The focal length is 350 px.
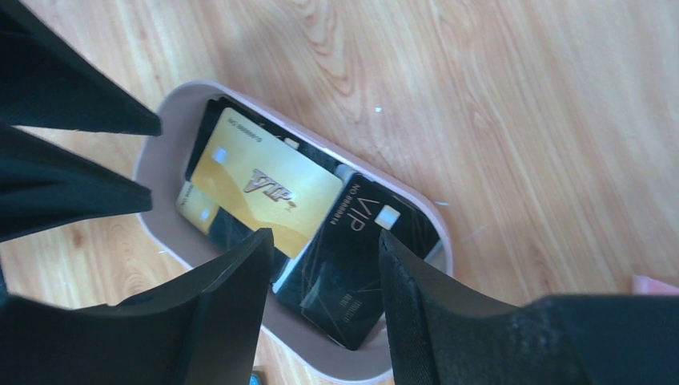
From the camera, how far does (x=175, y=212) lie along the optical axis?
0.718ft

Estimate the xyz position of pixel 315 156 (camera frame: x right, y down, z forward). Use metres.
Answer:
(-0.012, -0.019, 0.188)

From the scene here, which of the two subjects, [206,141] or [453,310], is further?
[206,141]

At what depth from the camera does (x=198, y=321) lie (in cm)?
7.2

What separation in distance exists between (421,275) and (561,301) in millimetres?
60

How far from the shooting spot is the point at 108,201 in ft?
0.489

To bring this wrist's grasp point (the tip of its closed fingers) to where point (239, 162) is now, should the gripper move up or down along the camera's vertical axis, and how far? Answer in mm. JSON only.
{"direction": "up", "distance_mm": 36}

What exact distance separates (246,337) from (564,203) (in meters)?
0.158

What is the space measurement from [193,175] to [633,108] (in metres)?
0.235

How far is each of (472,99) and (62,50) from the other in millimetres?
195

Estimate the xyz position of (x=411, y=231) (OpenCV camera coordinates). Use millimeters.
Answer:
(38, 21, 174)

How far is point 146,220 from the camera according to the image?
206 mm

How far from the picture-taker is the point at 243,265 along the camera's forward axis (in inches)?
4.07

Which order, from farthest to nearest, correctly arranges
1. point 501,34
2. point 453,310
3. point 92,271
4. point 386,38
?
point 92,271
point 386,38
point 501,34
point 453,310

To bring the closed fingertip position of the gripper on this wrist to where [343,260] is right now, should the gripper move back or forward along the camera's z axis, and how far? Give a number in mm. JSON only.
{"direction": "forward", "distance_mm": 35}

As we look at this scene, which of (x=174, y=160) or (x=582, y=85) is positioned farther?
(x=174, y=160)

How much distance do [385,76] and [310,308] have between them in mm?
138

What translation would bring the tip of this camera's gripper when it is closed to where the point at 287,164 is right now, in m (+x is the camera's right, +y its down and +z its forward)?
(-0.021, -0.034, 0.044)

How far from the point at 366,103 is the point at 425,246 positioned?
89 mm

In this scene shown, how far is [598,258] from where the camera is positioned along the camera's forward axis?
163 mm

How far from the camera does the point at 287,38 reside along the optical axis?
220 millimetres

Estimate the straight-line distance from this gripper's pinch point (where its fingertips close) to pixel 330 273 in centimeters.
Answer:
4.5

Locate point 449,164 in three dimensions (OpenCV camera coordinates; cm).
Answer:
(6.1, -1.4, 18.7)

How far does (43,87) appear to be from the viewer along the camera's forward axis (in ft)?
0.507

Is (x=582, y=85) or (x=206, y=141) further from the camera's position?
(x=206, y=141)

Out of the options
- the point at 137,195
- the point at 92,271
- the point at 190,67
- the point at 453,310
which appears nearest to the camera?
the point at 453,310

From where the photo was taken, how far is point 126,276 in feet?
0.907
